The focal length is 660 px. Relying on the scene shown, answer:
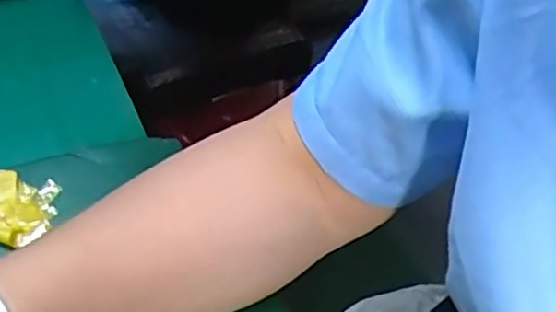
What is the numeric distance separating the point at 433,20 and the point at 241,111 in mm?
629

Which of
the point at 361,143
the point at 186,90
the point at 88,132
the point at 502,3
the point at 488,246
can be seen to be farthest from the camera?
the point at 186,90

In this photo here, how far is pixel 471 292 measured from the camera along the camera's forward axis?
0.971 feet

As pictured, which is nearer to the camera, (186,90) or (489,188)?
(489,188)

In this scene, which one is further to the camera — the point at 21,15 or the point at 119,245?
the point at 21,15

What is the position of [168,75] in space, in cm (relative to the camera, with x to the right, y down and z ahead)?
(-13.5, -10.0, 81.7)

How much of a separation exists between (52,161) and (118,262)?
135 millimetres

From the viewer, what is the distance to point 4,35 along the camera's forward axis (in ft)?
1.603

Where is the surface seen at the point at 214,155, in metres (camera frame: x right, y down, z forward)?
(-0.033, 0.000, 0.345)

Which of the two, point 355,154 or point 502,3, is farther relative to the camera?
point 355,154

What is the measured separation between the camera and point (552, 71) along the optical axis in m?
0.266

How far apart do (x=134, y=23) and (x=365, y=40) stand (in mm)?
505

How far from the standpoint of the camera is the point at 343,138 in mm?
333

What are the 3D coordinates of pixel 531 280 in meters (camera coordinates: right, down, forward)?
(0.108, 0.053, 0.279)

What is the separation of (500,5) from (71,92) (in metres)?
0.297

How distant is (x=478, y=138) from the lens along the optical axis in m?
0.273

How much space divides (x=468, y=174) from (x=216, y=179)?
0.121 meters

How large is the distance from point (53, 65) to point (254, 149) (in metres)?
0.195

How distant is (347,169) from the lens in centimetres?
34.2

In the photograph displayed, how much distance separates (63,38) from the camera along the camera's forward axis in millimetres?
484

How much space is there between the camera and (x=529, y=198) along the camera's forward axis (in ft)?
0.901

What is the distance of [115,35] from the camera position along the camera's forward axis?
77.1cm

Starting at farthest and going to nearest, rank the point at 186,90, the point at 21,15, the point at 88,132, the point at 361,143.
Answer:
the point at 186,90 → the point at 21,15 → the point at 88,132 → the point at 361,143
